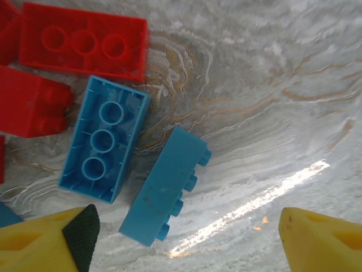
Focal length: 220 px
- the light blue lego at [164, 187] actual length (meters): 0.06
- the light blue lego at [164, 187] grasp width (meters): 0.02
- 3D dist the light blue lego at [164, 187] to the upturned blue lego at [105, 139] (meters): 0.04
